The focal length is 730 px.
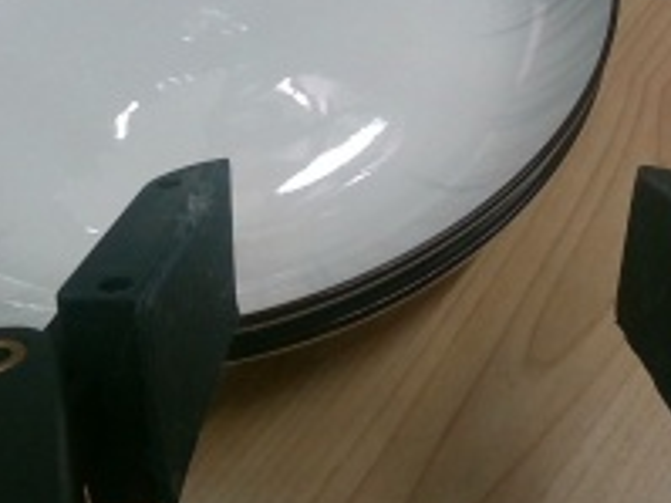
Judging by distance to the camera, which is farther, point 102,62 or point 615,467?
point 102,62

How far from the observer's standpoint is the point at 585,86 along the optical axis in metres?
0.124

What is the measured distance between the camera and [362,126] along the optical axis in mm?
161

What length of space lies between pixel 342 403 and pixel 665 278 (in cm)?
7.0

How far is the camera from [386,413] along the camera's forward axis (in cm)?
13.9

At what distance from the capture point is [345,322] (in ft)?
0.375

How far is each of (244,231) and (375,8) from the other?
70 mm

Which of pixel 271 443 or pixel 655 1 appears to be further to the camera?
pixel 655 1

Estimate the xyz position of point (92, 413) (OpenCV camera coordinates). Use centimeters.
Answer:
(-2.3, 1.5, 7.0)

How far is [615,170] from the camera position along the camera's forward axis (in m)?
0.162

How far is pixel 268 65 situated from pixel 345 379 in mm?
78

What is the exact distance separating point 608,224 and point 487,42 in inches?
1.94

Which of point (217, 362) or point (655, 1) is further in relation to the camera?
point (655, 1)

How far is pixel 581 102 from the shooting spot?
0.123m

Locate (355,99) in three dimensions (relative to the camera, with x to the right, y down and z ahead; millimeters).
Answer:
(5, -35, 166)

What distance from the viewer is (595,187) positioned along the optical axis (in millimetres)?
160

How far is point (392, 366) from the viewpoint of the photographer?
0.144m

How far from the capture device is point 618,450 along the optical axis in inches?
5.17

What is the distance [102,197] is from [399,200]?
2.50 inches

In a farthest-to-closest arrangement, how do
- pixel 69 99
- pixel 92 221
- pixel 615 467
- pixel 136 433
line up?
pixel 69 99 → pixel 92 221 → pixel 615 467 → pixel 136 433

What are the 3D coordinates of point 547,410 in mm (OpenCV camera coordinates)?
(39, 29, 136)

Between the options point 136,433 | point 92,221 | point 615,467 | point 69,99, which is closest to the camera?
point 136,433

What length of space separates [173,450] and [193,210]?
0.084ft
